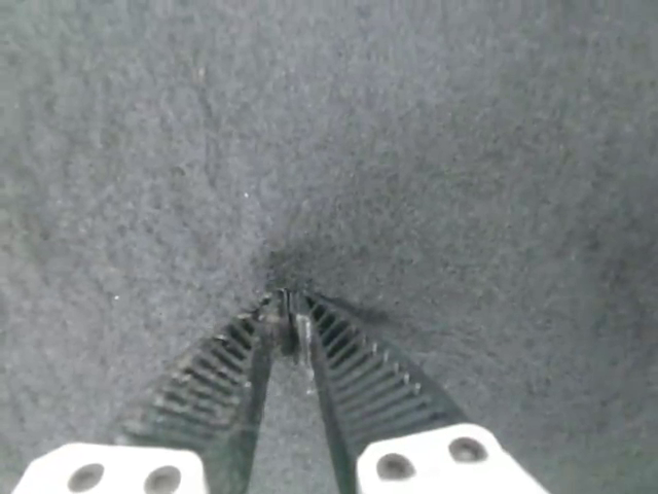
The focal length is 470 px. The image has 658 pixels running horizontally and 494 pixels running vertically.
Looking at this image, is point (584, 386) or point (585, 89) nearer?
point (585, 89)

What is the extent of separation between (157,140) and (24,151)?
3.4 centimetres

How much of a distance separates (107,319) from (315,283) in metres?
0.060

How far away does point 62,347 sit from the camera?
0.136 m

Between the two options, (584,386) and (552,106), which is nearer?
(552,106)

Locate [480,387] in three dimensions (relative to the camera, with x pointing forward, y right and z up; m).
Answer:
(0.144, 0.048, -0.045)

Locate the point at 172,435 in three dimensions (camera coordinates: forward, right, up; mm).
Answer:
(79, -25, -33)

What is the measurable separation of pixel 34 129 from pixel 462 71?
0.107 metres

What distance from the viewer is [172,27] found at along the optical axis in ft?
0.362

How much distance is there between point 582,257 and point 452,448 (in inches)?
3.17

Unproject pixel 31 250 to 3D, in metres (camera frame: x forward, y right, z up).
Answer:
(0.126, -0.079, -0.003)

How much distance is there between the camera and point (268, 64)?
11.3 centimetres

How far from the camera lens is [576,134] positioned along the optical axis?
121 mm

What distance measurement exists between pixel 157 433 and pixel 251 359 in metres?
0.024

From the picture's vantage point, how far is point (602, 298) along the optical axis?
0.445ft

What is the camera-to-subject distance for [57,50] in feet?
0.366

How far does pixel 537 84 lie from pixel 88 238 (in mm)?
123

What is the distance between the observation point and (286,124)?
0.388 ft

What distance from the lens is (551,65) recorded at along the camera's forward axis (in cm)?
11.6

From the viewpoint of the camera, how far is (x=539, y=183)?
0.125 meters
